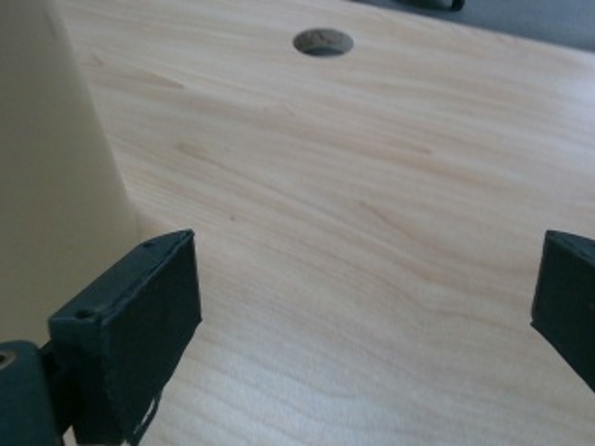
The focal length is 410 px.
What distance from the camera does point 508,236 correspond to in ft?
0.649

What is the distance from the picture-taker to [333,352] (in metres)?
0.165

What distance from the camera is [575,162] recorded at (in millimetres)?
231

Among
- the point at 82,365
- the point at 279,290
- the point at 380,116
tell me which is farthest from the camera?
the point at 380,116

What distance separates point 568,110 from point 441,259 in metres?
0.169

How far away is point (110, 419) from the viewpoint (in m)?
0.065

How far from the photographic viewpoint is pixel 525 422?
0.144 m

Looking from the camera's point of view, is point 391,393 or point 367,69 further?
point 367,69

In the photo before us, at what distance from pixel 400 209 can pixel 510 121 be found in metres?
0.115

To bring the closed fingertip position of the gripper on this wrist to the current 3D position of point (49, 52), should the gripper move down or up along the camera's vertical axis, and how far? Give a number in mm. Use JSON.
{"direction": "up", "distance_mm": 56}

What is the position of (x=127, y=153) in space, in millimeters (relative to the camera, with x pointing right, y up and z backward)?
(-100, 41, -247)

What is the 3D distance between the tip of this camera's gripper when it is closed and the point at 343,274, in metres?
0.079

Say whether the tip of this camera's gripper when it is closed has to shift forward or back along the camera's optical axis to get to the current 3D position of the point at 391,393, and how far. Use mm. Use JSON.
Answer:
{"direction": "forward", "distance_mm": 42}

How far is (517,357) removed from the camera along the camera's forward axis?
0.159 metres

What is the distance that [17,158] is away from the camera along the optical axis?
0.409 ft

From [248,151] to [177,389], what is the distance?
0.138 metres

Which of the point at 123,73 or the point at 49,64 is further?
the point at 123,73

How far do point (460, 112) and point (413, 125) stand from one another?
0.038 m

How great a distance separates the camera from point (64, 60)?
0.134m

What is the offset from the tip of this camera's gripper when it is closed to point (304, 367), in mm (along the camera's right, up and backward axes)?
(-16, -51, -50)

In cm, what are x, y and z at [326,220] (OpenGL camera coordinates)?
(1.5, 0.1, -20.9)

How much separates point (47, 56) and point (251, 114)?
152 millimetres

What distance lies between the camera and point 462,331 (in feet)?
0.550

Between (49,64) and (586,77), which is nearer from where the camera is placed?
(49,64)

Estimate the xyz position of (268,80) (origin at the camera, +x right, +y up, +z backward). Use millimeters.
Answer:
(-20, 103, -294)

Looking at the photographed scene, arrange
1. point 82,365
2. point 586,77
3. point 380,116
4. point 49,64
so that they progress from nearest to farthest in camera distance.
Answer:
1. point 82,365
2. point 49,64
3. point 380,116
4. point 586,77

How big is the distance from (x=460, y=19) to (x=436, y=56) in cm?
160.7
